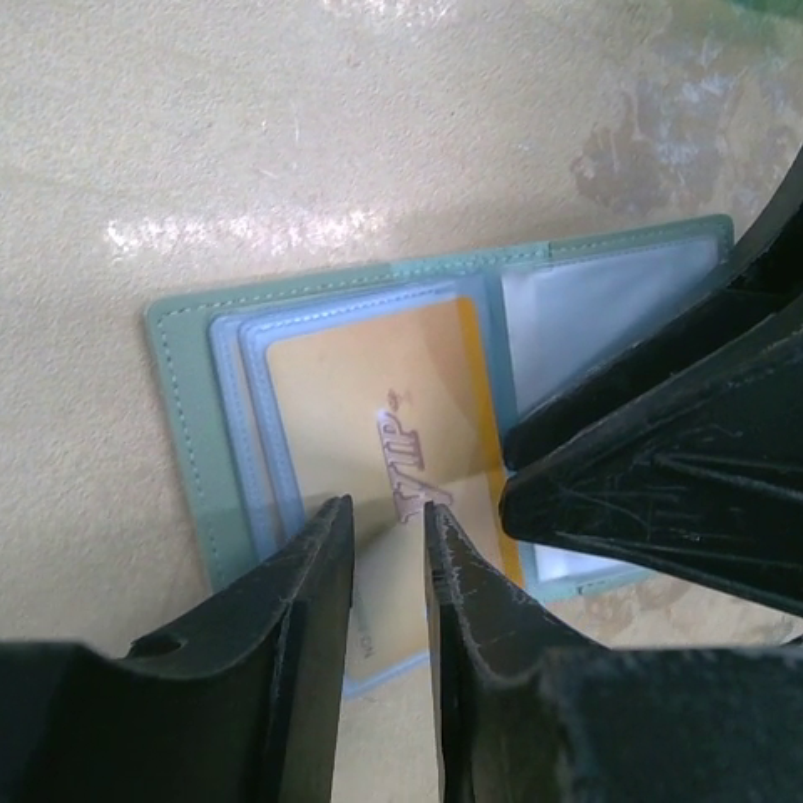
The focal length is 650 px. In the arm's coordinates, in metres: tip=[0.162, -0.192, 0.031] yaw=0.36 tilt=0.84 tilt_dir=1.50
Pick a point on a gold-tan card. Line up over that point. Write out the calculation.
Gold-tan card: pixel (383, 397)
Spot straight below the gripper: (359, 497)
Gap right in the picture ≈ 0.006 m
Gap up in the picture ≈ 0.025 m
Picture right, in the arm's axes = (cos(yaw), sin(yaw)) = (cos(0.36), sin(0.36)) = (0.936, 0.352)
Picture up, in the arm's axes = (-sin(yaw), cos(yaw)) = (-0.352, 0.936)
Move = gap right × picture right + gap up × picture up = 0.006 × (0.936, 0.352) + 0.025 × (-0.352, 0.936) = (-0.003, 0.026) m
New position = tip + move = (0.162, -0.192) + (-0.003, 0.026) = (0.159, -0.166) m
Length of the move = √((-0.003)² + 0.026²) = 0.026 m
Lined up before the move (within 0.02 m)? 0.026 ≥ 0.02, so no
